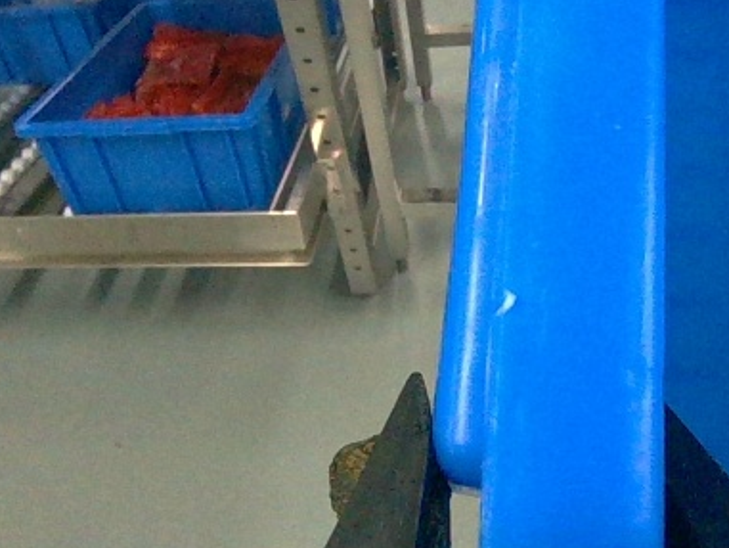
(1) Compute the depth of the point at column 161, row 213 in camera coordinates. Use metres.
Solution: 1.173 metres
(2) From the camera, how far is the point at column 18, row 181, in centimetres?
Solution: 133.7 centimetres
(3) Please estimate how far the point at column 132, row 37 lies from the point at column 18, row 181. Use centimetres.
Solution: 31.6 centimetres
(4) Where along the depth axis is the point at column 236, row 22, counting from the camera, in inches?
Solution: 55.5 inches
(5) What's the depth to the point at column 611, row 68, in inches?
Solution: 2.9 inches
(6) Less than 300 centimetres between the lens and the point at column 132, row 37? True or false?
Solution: true
